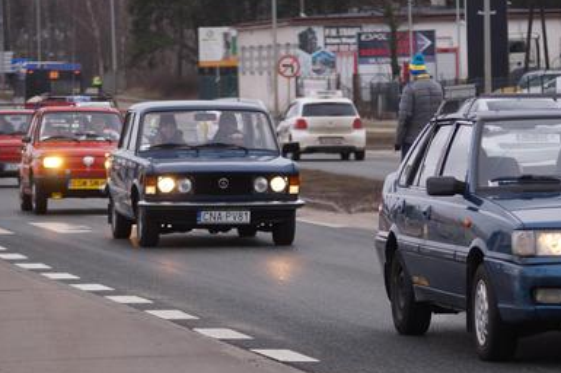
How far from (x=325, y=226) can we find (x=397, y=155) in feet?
105

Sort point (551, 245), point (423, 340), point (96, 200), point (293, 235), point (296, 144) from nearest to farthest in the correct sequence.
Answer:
1. point (551, 245)
2. point (423, 340)
3. point (293, 235)
4. point (96, 200)
5. point (296, 144)

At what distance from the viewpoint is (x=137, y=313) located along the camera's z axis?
1648 centimetres

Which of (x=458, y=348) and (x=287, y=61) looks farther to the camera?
(x=287, y=61)

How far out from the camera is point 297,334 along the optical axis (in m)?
15.1

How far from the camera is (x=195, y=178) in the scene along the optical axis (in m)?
25.0

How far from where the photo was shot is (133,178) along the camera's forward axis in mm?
25824

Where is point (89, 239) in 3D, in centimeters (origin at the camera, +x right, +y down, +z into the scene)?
(-228, 64, 2737)

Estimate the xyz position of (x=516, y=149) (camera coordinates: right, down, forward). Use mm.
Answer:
(1424, -224, 13746)

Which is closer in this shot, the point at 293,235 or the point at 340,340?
the point at 340,340

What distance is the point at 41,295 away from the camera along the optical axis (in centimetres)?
1839

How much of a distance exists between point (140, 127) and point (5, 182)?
26754 mm

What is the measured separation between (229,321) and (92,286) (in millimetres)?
3807

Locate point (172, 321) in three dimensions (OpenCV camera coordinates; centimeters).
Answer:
(-76, 95, 1611)

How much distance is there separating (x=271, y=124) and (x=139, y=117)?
1.53 m

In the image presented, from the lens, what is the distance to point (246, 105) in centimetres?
2612

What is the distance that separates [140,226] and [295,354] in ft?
38.9

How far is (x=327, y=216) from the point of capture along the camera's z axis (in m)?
33.1

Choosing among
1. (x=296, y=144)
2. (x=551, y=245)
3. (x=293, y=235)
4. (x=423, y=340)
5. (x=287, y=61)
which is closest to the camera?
(x=551, y=245)

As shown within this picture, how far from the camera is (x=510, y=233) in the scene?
12.6 m

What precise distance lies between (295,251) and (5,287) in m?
5.87

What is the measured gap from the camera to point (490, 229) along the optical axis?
42.4ft

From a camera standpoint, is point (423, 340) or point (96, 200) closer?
point (423, 340)
